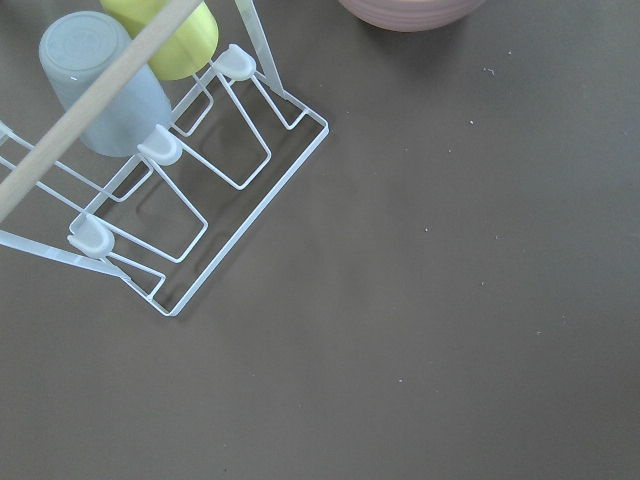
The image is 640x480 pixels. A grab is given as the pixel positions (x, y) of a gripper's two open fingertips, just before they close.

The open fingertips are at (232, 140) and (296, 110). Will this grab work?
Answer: No

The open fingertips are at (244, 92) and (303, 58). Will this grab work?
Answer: No

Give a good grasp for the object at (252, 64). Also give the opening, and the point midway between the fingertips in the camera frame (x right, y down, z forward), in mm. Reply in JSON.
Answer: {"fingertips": [[221, 109], [266, 64]], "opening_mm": 43, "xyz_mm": [-52, -105, 314]}

